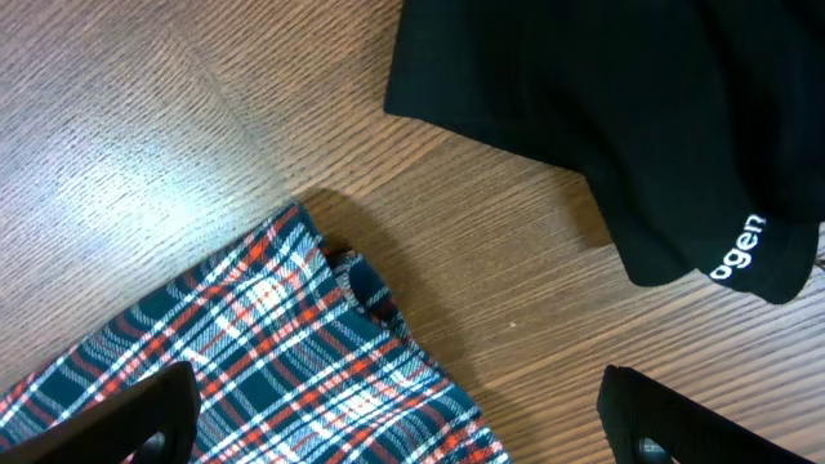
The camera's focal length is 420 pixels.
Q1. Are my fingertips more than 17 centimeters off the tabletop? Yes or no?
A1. no

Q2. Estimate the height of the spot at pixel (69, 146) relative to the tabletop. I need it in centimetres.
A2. approximately 0.0 centimeters

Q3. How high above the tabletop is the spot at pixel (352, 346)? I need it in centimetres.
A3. approximately 2.4 centimeters

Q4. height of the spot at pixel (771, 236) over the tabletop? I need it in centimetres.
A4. approximately 3.8 centimeters

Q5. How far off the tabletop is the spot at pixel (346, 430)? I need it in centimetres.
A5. approximately 1.6 centimeters

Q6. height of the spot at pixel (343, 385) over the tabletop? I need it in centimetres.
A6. approximately 2.1 centimeters

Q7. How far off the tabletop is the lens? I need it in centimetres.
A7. approximately 17.8 centimeters

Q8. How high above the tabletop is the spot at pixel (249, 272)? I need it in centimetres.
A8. approximately 1.8 centimeters

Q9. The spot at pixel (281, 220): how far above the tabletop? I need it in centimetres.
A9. approximately 1.7 centimeters

